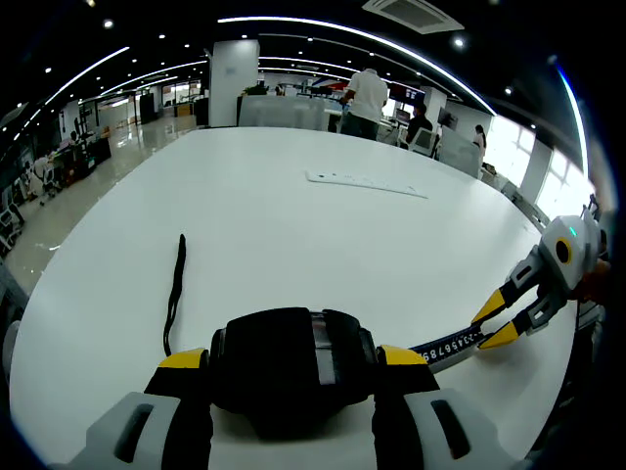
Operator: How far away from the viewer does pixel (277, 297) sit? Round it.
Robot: 0.18 meters.
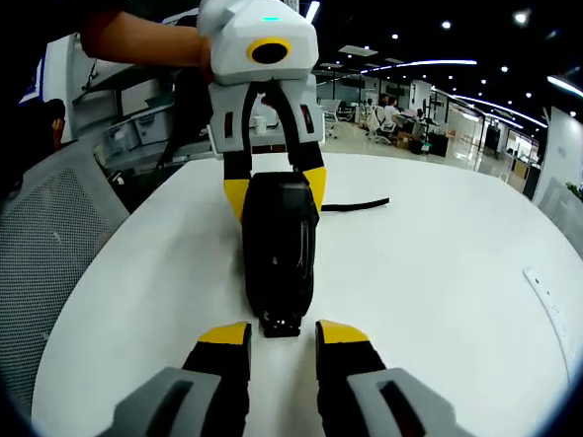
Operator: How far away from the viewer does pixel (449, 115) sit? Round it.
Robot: 3.94 meters.
